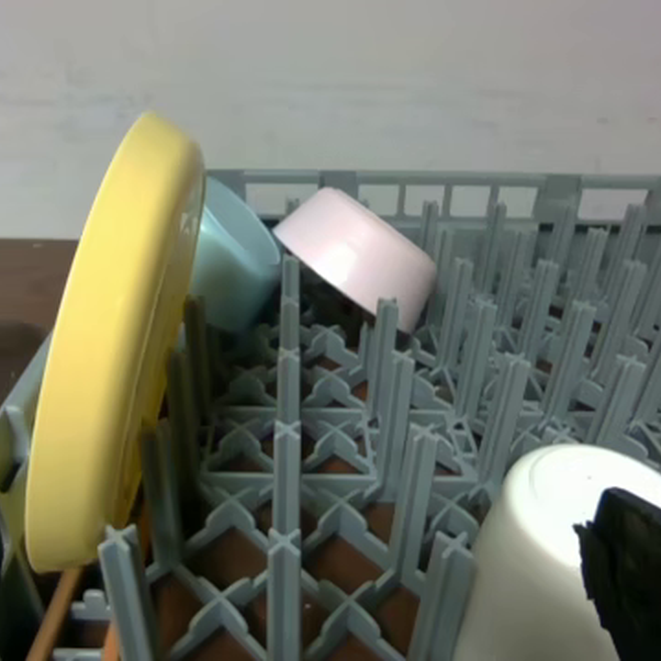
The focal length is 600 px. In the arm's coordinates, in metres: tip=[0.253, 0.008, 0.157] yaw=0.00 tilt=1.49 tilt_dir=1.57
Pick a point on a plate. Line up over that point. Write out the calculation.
Plate: at (114, 340)
Spot straight below the gripper: below the picture
Gap right in the picture ≈ -0.049 m
Gap up in the picture ≈ 0.080 m
Picture right, in the arm's axes = (cos(yaw), sin(yaw)) = (cos(0.00), sin(0.00)) = (1.000, 0.000)
Picture up, in the arm's axes = (-sin(yaw), cos(yaw)) = (0.000, 1.000)
Move = gap right × picture right + gap up × picture up = -0.049 × (1.000, 0.000) + 0.080 × (0.000, 1.000) = (-0.049, 0.080) m
Goal = tip + move = (0.253, 0.008) + (-0.049, 0.080) = (0.204, 0.088) m
Distance to move = √((-0.049)² + 0.080²) = 0.094 m
Lined up already (within 0.02 m)? 0.094 ≥ 0.02, so no
